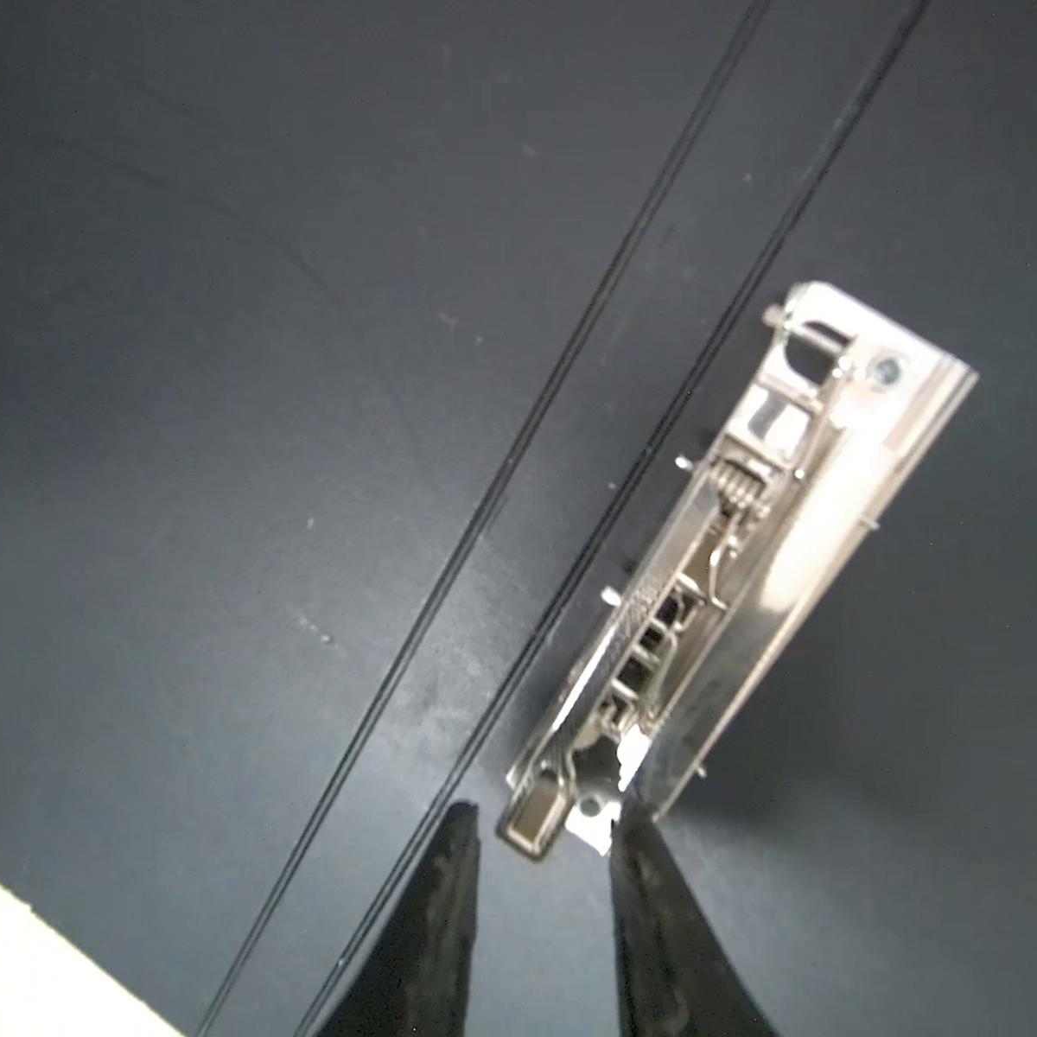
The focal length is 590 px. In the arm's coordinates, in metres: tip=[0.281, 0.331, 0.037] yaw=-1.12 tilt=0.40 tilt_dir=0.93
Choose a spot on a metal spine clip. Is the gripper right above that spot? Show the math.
Metal spine clip: pixel (731, 556)
Going straight down, the gripper lands at: (554, 801)
Offset right in the picture ≈ 0.030 m
Offset up in the picture ≈ 0.042 m
Picture right, in the arm's axes = (cos(yaw), sin(yaw)) = (cos(-1.12), sin(-1.12)) = (0.436, -0.900)
Picture up, in the arm's axes = (-sin(yaw), cos(yaw)) = (0.900, 0.436)
Move = offset right * picture right + offset up * picture up = 0.030 * (0.436, -0.900) + 0.042 * (0.900, 0.436) = (0.051, -0.009) m
New position = tip + move = (0.281, 0.331) + (0.051, -0.009) = (0.332, 0.322) m
Distance to move = sqrt(0.051^2 + (-0.009)^2) = 0.052 m
Lined up (within 0.02 m)? 0.052 >= 0.02, so no
